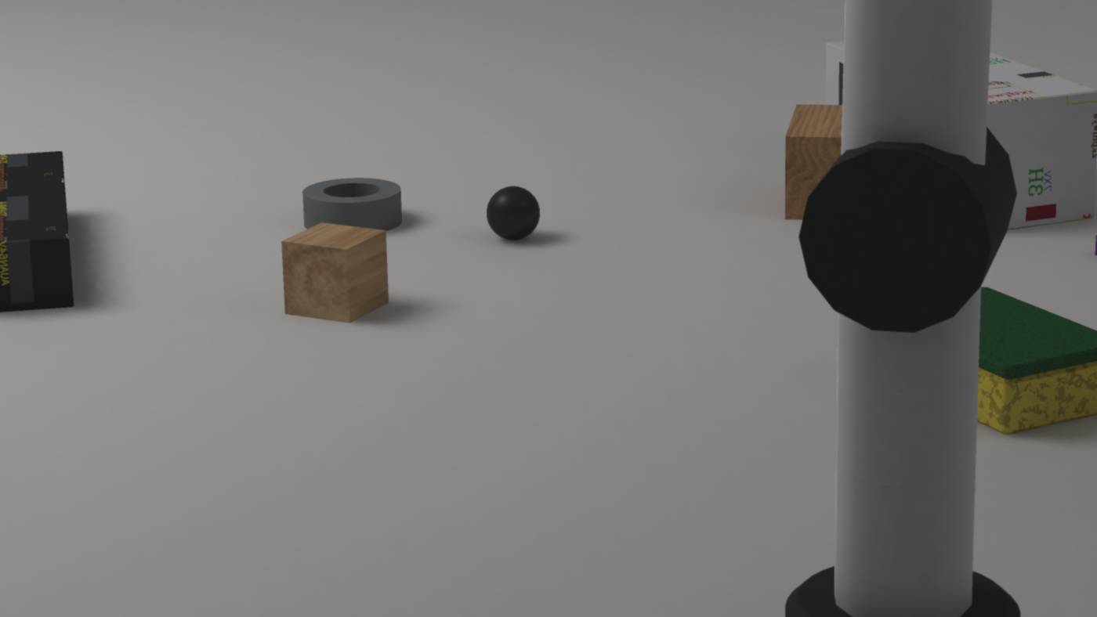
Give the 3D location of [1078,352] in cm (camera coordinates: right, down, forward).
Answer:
(23.1, 1.9, 116.8)

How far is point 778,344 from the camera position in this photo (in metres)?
1.289

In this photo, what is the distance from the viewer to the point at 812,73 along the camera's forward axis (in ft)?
6.133

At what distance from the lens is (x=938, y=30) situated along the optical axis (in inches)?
32.61

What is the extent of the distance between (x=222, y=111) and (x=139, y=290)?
41.2cm

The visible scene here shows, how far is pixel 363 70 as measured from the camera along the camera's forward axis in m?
1.906

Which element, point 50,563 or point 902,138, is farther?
point 50,563

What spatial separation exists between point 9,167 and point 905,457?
0.766 meters

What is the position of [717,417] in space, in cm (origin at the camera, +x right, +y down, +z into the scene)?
(7.5, 4.8, 119.1)

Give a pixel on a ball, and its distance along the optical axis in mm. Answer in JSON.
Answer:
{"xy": [513, 213], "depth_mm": 1458}

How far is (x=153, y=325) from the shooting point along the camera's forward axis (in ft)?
4.391

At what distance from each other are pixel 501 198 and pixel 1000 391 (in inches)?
15.27

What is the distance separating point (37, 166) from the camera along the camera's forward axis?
1.502 metres

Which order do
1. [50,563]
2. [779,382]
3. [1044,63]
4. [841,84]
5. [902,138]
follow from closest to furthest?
[902,138]
[50,563]
[779,382]
[841,84]
[1044,63]

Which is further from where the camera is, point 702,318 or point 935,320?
point 702,318

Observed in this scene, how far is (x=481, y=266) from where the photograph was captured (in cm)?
142.7

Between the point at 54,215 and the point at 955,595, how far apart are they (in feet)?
2.161

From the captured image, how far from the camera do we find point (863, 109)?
2.769ft
